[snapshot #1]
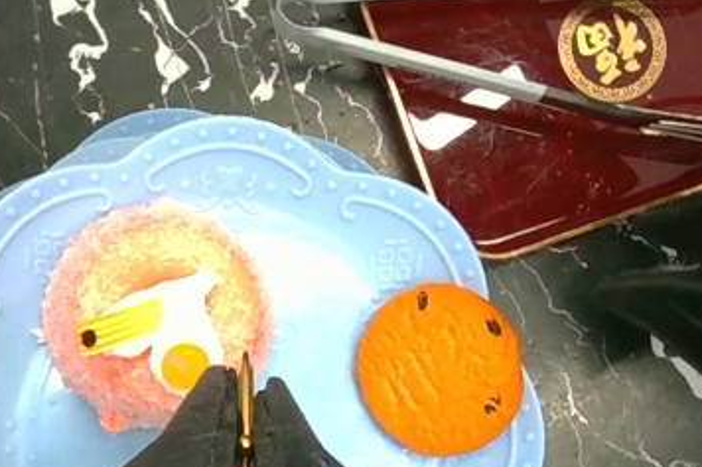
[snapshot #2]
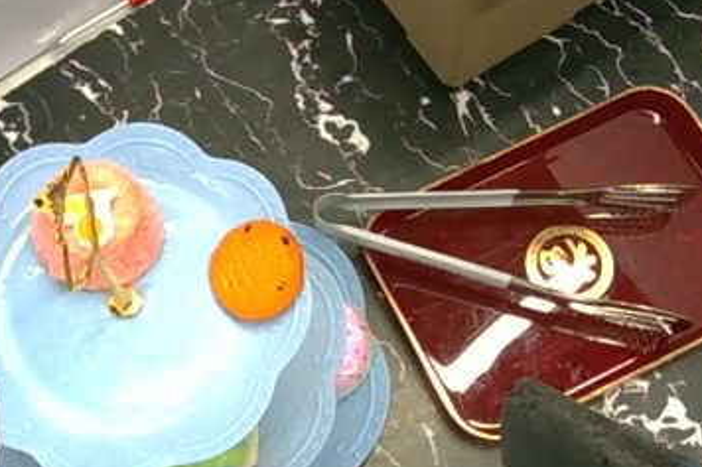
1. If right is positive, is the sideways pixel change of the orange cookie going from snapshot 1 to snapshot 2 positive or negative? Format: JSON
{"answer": "negative"}
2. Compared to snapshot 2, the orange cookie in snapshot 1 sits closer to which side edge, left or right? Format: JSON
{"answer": "right"}
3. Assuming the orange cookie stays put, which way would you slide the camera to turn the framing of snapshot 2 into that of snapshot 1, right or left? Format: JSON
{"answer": "left"}
